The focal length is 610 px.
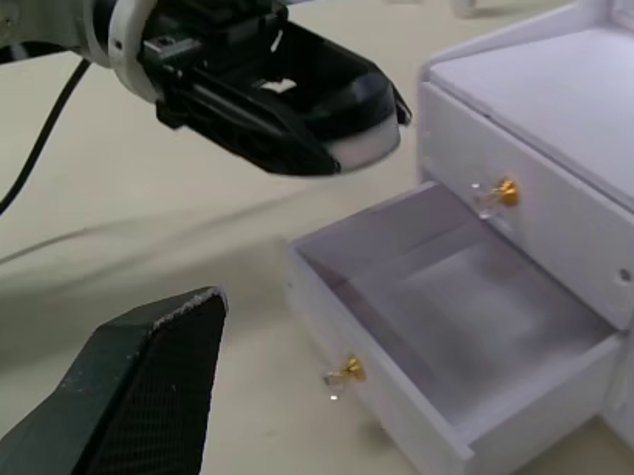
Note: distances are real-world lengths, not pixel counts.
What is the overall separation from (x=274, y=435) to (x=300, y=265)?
0.082 m

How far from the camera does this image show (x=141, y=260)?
1.311 feet

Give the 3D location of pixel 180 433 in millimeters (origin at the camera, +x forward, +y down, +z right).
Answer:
(81, 25, -18)

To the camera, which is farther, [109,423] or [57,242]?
[57,242]

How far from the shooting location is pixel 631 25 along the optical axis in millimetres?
332

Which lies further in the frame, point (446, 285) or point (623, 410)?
point (446, 285)

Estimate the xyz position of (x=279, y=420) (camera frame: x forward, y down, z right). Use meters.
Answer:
(0.297, 0.088, -0.018)

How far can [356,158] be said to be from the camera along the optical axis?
233 millimetres

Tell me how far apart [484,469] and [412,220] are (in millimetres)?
148

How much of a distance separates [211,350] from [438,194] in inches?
10.50

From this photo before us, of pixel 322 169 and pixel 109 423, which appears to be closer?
pixel 109 423

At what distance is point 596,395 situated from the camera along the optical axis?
26.2 centimetres

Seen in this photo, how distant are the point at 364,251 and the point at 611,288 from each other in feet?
0.459

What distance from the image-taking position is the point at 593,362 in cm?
24.2

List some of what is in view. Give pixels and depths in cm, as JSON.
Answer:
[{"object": "small gold knob", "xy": [345, 372], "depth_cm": 28.2}]

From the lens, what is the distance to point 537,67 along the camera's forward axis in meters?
0.304

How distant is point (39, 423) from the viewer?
64 millimetres

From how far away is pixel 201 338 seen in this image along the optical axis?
92mm
